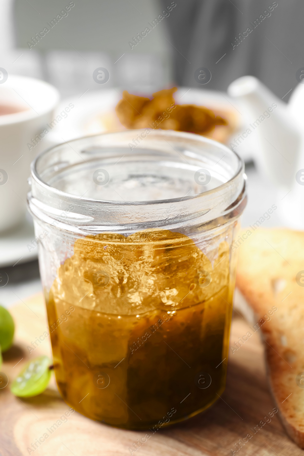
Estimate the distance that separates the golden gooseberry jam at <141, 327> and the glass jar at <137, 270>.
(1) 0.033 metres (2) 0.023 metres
2
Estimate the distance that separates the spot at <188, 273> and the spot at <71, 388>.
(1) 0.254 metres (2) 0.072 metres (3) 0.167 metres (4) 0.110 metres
2
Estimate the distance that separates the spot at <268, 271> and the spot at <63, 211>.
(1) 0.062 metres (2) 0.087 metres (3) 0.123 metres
3
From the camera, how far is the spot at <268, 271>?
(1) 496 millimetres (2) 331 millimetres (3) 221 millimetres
2
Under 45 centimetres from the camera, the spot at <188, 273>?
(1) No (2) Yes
2
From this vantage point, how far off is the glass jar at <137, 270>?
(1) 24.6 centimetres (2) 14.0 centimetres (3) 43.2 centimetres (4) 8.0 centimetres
1
